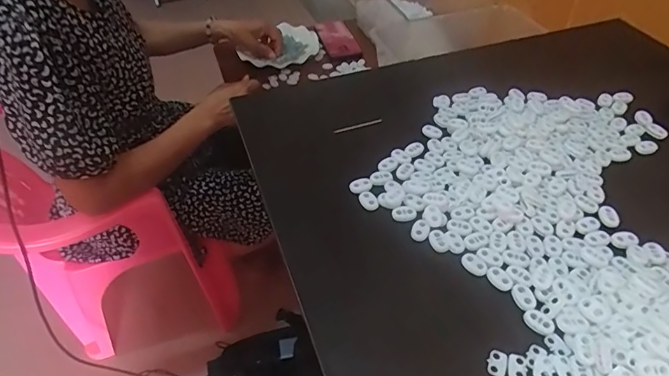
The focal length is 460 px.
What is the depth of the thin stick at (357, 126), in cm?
51.1
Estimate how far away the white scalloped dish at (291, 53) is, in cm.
104.0
